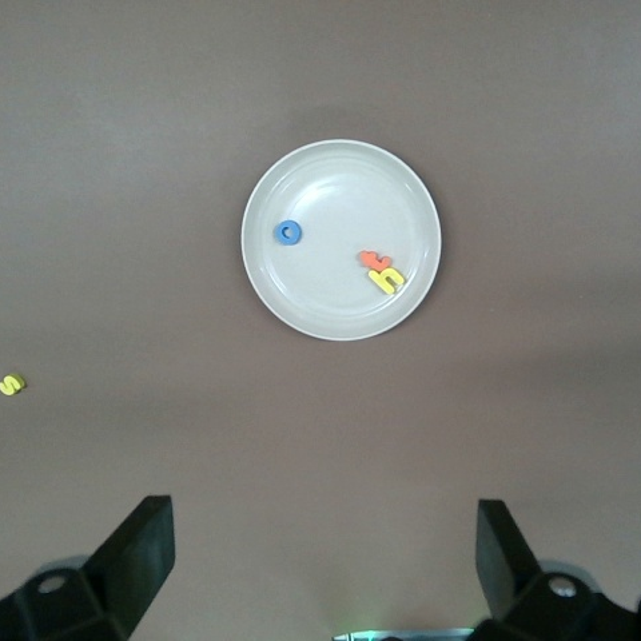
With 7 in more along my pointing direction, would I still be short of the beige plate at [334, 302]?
yes
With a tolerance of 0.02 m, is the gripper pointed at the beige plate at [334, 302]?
no
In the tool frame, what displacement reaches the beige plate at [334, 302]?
left by 0.7 in, then up by 1.4 in, then forward by 15.4 in
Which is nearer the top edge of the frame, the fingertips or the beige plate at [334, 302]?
the beige plate at [334, 302]
